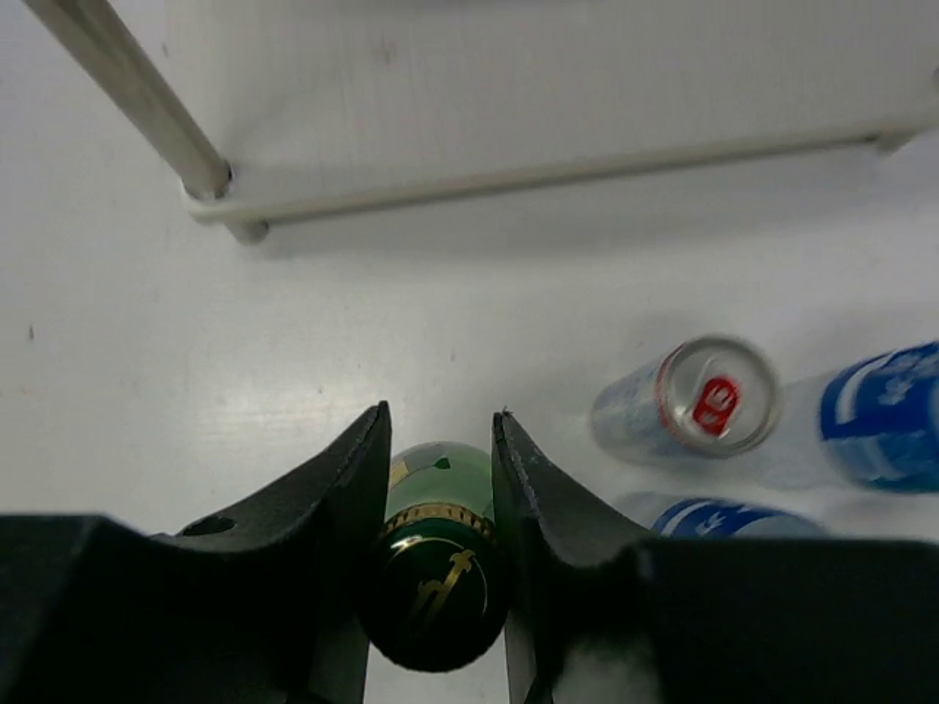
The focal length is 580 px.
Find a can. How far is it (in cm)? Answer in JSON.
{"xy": [706, 399], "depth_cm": 24.1}
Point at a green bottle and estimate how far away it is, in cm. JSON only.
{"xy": [435, 578], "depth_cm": 9.4}
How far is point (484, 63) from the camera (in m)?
0.347
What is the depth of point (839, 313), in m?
0.388
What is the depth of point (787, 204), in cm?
40.3
